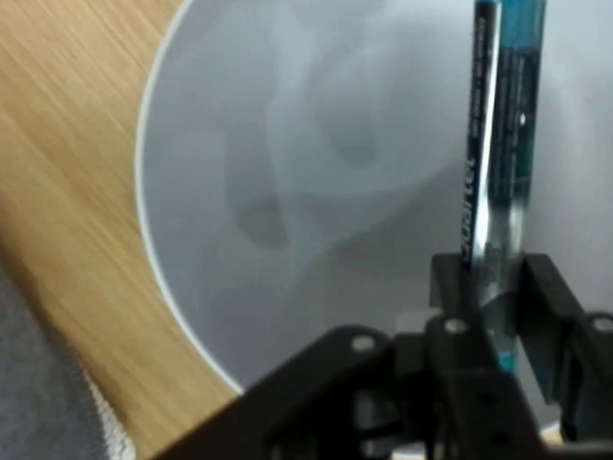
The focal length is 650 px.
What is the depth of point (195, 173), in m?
0.194
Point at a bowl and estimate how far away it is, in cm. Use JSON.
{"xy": [224, 109], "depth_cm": 20.1}
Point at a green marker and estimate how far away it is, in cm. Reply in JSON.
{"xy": [503, 109], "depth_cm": 14.3}
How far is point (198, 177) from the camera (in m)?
0.195
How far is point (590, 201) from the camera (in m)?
0.229
